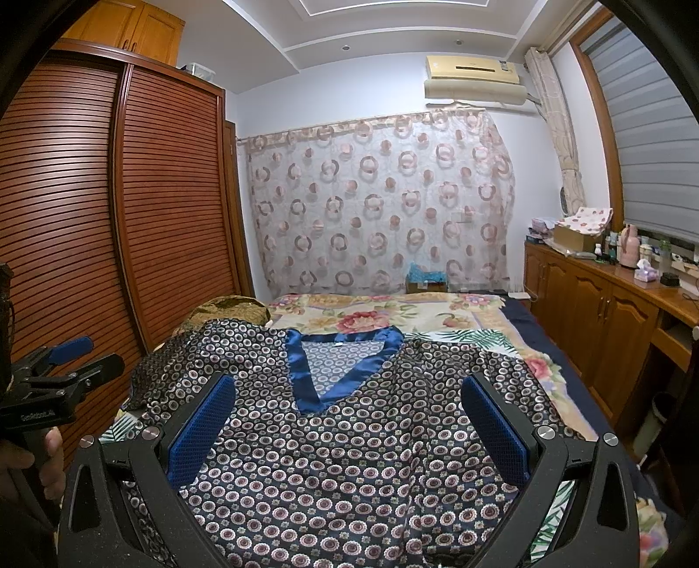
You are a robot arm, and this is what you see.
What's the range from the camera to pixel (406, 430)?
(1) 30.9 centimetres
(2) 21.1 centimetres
1
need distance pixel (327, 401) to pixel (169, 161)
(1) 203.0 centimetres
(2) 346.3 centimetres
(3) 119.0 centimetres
3
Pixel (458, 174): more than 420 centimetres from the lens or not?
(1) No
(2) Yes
1
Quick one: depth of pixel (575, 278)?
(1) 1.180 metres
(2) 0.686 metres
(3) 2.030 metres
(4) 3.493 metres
1
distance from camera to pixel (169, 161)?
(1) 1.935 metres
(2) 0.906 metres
2
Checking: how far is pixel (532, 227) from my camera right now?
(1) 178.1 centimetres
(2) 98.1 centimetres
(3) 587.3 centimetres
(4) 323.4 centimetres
1
